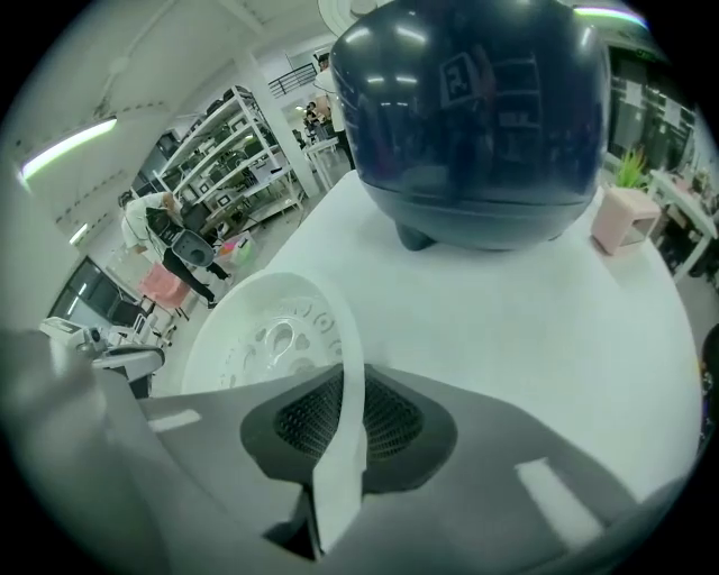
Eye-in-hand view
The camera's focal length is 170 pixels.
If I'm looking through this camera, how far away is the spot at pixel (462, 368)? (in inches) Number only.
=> 4.2
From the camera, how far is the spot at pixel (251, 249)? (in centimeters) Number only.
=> 200.0
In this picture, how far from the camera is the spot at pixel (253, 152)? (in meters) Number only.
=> 1.767
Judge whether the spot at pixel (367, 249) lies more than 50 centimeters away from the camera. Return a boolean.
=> False
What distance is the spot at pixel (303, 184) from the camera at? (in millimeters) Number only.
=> 2598
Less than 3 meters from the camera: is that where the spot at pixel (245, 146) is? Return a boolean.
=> True
